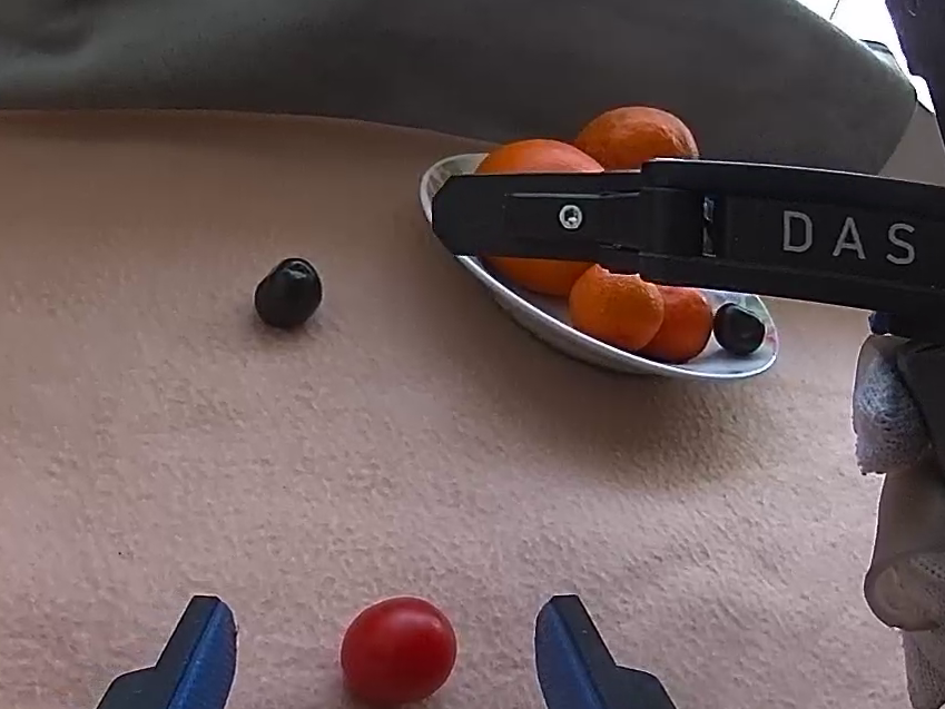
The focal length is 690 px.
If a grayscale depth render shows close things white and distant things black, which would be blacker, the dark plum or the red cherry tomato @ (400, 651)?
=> the dark plum
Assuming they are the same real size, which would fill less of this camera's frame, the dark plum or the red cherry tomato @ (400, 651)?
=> the dark plum
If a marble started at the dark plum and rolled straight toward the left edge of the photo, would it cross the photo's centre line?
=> no
